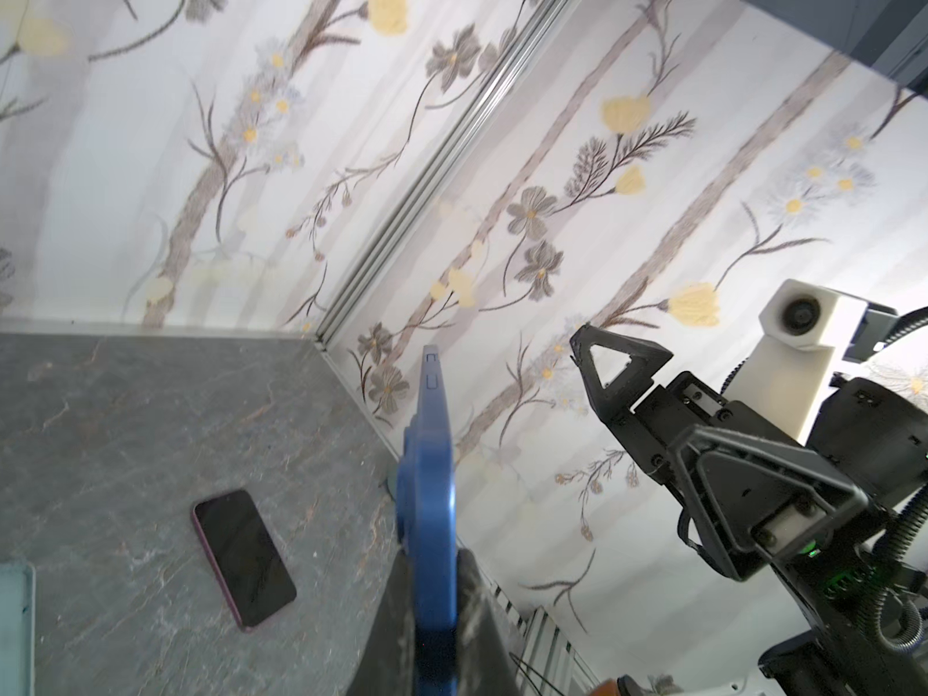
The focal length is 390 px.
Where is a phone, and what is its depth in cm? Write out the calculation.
Position in the image: (244, 557)
Edges: (215, 497), (271, 615)
Apparent size = sqrt((271 - 215)^2 + (615 - 497)^2) = 131 px
True size ≈ 14.3 cm
Distance from the camera = focal length * true size / apparent size = 390 * 14.3 / 131 = 42.6 cm
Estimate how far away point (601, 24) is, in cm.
71.0
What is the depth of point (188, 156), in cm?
51.9
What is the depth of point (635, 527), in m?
0.69
